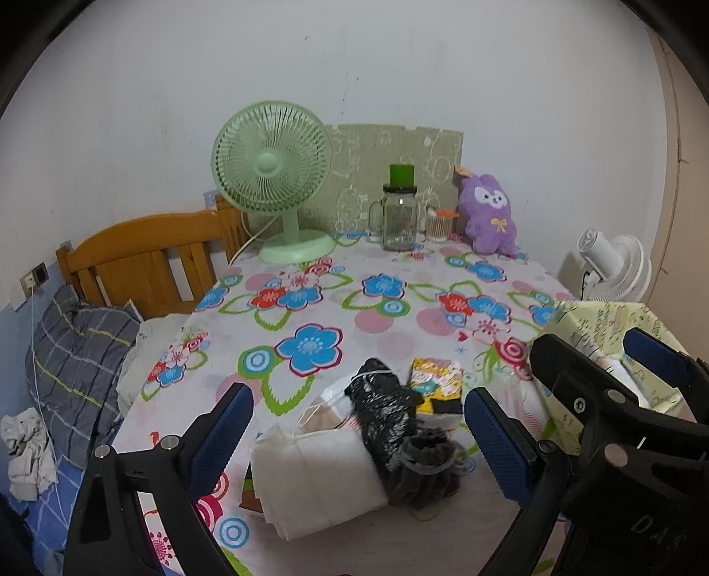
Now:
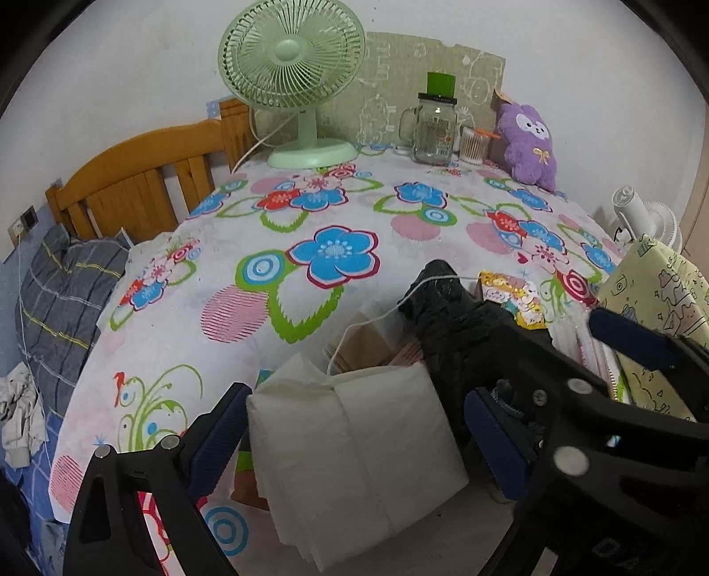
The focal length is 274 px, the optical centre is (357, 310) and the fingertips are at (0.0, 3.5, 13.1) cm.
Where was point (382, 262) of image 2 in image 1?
[343, 355]
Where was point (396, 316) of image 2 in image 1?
[345, 397]
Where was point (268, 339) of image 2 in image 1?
[262, 412]
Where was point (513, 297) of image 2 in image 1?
[436, 376]
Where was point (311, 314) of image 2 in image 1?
[292, 396]
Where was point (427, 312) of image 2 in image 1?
[359, 396]
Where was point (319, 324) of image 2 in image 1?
[297, 403]
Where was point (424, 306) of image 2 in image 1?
[357, 393]
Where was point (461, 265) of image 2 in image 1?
[405, 351]
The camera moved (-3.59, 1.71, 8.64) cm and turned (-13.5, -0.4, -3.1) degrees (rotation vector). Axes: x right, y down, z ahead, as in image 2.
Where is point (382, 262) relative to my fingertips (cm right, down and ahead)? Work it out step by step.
Match in image 1: (343, 355)
Lens distortion: small
Without the rotation = (343, 355) rotated by (13.5, 0.4, 3.1) degrees = (344, 289)
Parallax in x = 344 - 382 = -38 px
Pixels from centre = 344 - 357 = -13 px
Depth = (focal length * move right - pixels from centre * move ahead) / parallax = (274 * (-3.59) - (-13) * 8.64) / (-38) = (-983.66 - (-112.32)) / (-38) = -871.34 / (-38) = 22.9 cm
Right of the camera = (x - centre x) * depth / focal length = (382 - 357) * 22.9 / 274 = 2.1 cm
Down from the camera = (y - centre y) * depth / focal length = (262 - 310) * 22.9 / 274 = -4.0 cm
From the fingertips = (right, down, depth) - fingertips = (2.1, -4.0, 22.9) - (0.0, 3.5, 13.1) = (2.1, -7.5, 9.8) cm
Would closing now pinch that exact spot? no
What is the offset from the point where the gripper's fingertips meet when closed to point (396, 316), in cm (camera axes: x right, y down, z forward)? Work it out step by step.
Match in image 1: (345, 397)
Lens distortion: small
Without the rotation = (345, 397) rotated by (13.5, 0.4, 3.1) degrees = (345, 329)
Parallax in x = 345 - 396 = -51 px
Pixels from centre = 345 - 357 = -12 px
Depth = (focal length * move right - pixels from centre * move ahead) / parallax = (274 * (-3.59) - (-12) * 8.64) / (-51) = (-983.66 - (-103.68)) / (-51) = -879.98 / (-51) = 17.3 cm
Right of the camera = (x - centre x) * depth / focal length = (396 - 357) * 17.3 / 274 = 2.5 cm
Down from the camera = (y - centre y) * depth / focal length = (316 - 310) * 17.3 / 274 = 0.4 cm
From the fingertips = (right, down, depth) - fingertips = (2.5, 0.4, 17.3) - (0.0, 3.5, 13.1) = (2.5, -3.1, 4.2) cm
Would closing now pinch that exact spot? no
